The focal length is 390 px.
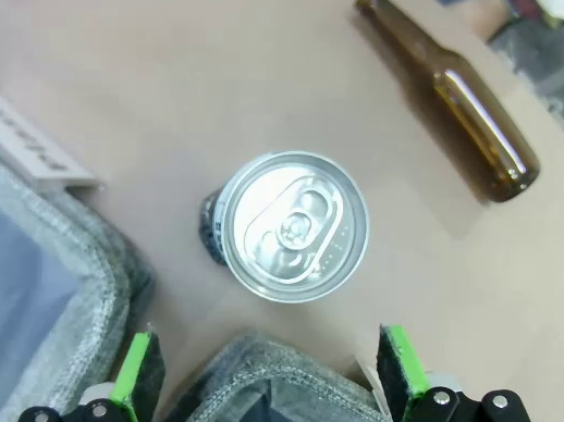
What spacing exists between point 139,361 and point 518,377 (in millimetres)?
318

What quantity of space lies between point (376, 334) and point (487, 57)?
0.278 meters

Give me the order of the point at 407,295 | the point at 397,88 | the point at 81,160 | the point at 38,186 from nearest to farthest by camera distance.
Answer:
the point at 38,186, the point at 81,160, the point at 407,295, the point at 397,88

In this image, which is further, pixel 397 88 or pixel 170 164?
pixel 397 88

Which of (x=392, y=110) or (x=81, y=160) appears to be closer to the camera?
(x=81, y=160)

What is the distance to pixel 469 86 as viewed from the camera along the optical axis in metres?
0.259

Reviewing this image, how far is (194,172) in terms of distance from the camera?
0.257m

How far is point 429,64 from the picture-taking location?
26.3 centimetres

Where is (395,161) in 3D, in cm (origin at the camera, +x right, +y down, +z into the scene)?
(8.5, -3.7, 28.8)

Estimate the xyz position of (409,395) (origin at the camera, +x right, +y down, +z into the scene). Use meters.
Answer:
(0.035, 0.049, 0.095)

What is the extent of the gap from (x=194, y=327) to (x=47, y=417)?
164 mm

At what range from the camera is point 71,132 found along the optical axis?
24.5 centimetres

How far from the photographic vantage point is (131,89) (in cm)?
25.8

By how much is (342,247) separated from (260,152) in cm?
14.2

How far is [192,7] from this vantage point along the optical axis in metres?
0.278

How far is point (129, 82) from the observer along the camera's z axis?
25.9 cm

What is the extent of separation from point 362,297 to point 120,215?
0.558 feet

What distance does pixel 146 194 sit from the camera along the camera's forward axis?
0.814 ft

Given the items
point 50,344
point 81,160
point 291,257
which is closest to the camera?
point 291,257

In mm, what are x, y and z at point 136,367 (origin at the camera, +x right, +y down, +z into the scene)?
(-43, 46, 107)

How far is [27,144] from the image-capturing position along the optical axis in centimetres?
20.0

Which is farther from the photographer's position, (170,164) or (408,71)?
(408,71)

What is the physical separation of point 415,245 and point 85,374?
0.755 ft
